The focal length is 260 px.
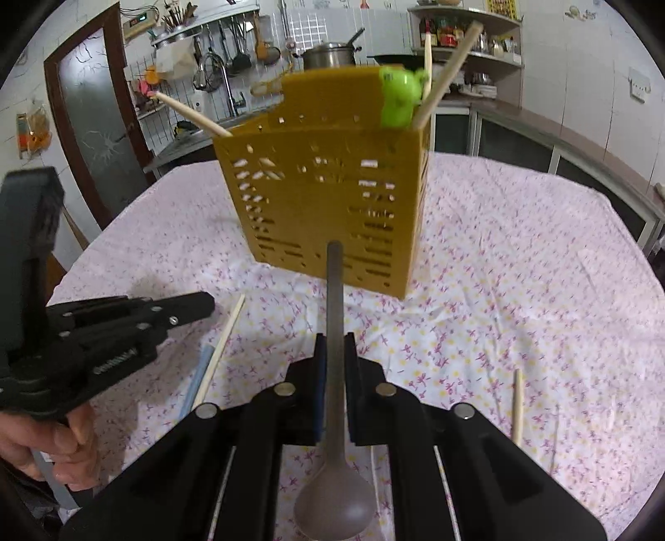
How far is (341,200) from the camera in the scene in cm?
16.4

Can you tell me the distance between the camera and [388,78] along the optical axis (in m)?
0.091

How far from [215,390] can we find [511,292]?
0.251 metres

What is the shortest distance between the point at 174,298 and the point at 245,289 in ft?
0.272

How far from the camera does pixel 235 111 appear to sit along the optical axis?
3.455 ft

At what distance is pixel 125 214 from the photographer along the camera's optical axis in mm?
400

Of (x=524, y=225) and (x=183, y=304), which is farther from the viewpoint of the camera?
(x=524, y=225)

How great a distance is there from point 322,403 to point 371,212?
121 millimetres

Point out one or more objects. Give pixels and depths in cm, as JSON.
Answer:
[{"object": "spoon", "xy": [335, 333], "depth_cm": 12.7}]

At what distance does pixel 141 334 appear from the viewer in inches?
3.82

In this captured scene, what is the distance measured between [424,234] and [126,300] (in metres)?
0.275

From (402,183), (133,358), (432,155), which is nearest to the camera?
(133,358)

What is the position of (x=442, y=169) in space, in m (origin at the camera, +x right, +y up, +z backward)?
(0.173, 0.165, -0.355)

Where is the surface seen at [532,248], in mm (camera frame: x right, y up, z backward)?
(216, 28, -215)

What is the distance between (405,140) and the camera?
11.9 centimetres

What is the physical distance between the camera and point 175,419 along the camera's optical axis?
0.140 meters

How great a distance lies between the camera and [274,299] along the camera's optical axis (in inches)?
8.30
